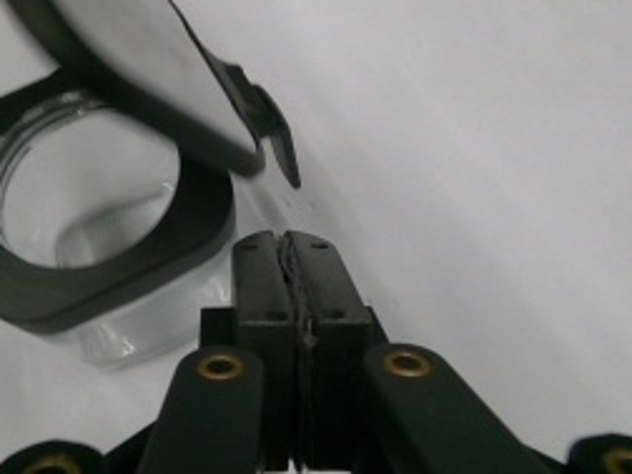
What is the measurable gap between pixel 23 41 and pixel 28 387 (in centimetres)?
17.6

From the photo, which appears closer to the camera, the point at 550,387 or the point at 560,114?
the point at 550,387

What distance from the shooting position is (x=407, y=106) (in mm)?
255

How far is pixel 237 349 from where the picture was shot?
0.240ft

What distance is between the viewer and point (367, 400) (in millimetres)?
71

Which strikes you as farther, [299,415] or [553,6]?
[553,6]

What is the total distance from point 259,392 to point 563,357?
0.596ft

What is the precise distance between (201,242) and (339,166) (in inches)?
4.58

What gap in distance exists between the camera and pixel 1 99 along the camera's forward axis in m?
0.15

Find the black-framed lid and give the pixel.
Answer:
[129, 51]

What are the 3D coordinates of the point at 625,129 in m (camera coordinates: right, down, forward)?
(0.131, -0.047, 0.257)

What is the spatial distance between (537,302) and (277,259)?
158 millimetres

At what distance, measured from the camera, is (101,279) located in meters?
0.13

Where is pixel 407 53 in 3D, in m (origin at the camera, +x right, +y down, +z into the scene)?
(0.042, -0.086, 0.266)

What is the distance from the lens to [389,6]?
277 mm

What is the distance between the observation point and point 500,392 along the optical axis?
21.0cm

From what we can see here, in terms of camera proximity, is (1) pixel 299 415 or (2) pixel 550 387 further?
(2) pixel 550 387

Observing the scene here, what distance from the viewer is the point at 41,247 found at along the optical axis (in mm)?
219
